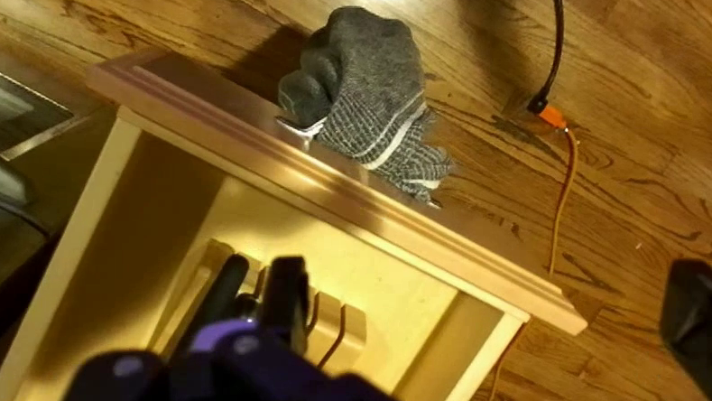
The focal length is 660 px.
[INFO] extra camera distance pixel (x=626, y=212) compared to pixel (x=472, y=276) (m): 0.9
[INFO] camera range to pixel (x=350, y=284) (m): 0.5
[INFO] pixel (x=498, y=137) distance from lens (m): 1.3
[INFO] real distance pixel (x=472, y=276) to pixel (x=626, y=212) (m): 1.0
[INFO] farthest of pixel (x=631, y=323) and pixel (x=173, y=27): pixel (x=631, y=323)
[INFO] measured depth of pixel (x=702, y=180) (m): 1.3
